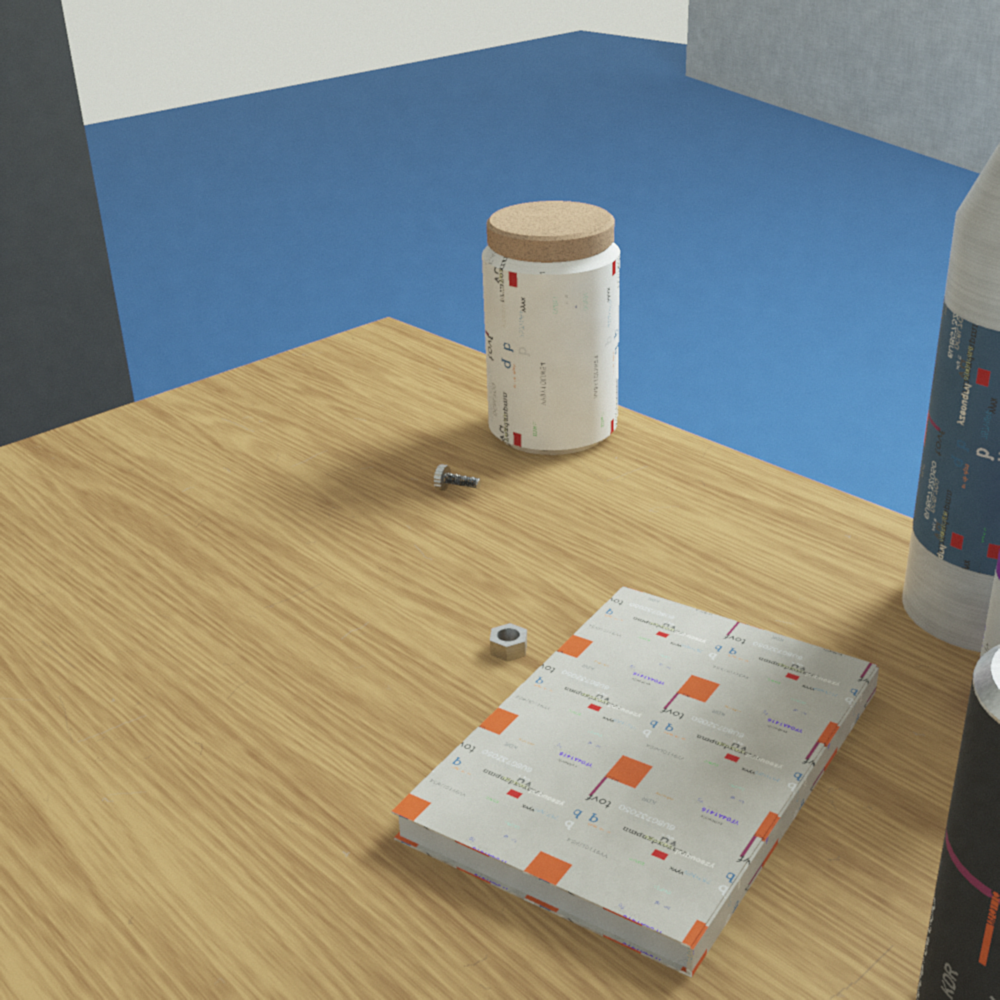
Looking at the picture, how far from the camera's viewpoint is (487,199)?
3812mm

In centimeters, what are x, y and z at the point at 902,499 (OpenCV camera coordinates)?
(66.8, -0.1, 214.6)

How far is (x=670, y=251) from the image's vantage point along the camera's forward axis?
3331mm

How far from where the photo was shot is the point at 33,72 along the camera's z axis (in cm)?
132.7

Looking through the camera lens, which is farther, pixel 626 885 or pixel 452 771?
pixel 452 771

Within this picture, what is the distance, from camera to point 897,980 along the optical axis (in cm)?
42.1

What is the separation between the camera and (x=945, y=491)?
559 millimetres

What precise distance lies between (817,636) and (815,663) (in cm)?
4.4

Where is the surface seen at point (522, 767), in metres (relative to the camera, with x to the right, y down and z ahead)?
(0.009, 0.103, 0.498)

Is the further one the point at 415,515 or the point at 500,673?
the point at 415,515

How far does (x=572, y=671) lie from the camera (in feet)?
1.808

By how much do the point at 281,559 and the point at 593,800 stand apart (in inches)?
9.90

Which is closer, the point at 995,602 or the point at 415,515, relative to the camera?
the point at 995,602

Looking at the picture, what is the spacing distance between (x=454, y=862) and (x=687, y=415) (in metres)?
2.042

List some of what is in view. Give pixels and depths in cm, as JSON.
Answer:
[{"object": "book", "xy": [643, 772], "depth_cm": 49.3}, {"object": "jar", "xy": [551, 326], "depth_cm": 71.8}]

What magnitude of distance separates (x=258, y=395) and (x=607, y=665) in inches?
15.29

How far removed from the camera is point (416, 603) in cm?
62.7

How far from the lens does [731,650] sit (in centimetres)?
56.1
